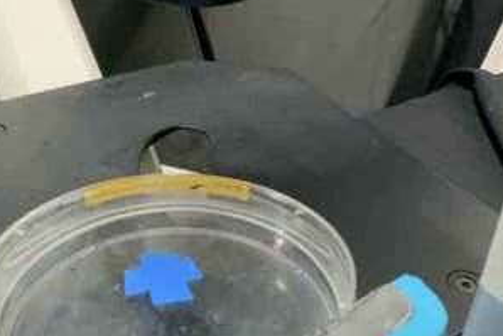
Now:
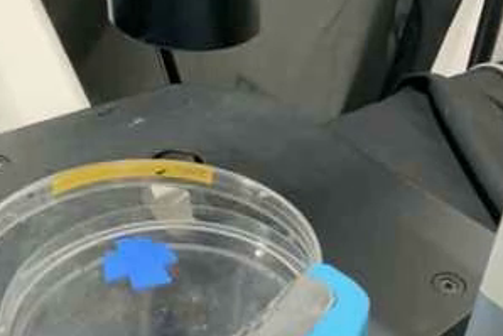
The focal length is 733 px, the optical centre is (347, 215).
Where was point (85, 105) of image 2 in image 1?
[96, 76]
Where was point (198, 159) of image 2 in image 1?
[209, 141]
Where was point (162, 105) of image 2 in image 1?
[177, 80]
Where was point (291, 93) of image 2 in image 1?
[334, 87]
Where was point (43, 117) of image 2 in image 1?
[50, 87]
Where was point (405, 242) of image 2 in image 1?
[422, 234]
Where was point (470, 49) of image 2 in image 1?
out of view
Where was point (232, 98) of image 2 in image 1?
[250, 76]
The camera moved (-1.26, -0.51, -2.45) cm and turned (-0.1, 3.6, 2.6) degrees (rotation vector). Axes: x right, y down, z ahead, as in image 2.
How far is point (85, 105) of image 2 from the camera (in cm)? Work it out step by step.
In image 1: (96, 76)
Lens distortion: small
Without the rotation = (96, 76) rotated by (0.1, -3.6, -2.6) degrees = (37, 84)
Parallax in x = 37 - 85 = -48 px
Pixels from centre = 37 - 347 = -310 px
Depth = (focal length × move right - pixels from centre × move ahead) / parallax = (733 × (-1.26) - (-310) × (-2.45)) / (-48) = (-923.58 - 759.5) / (-48) = -1683.08 / (-48) = 35.1 cm
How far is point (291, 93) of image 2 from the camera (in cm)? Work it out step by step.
In image 1: (334, 87)
Lens distortion: small
Without the rotation = (334, 87) rotated by (0.1, -3.6, -2.6) degrees = (282, 87)
Parallax in x = 282 - 291 = -9 px, too small to triangulate
Depth ≈ 112.1 cm
